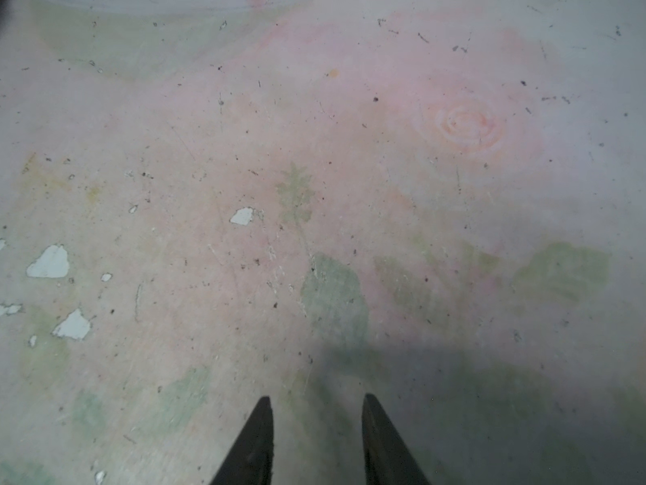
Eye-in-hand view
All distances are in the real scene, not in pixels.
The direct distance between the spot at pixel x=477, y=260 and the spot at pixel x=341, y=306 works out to 7.4 cm.
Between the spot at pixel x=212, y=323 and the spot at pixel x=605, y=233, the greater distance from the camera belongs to the spot at pixel x=605, y=233.
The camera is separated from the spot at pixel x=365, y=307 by 13.4 cm.
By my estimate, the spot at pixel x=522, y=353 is 13.0 cm from the camera.
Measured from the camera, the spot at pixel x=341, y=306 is 13.3 cm away.
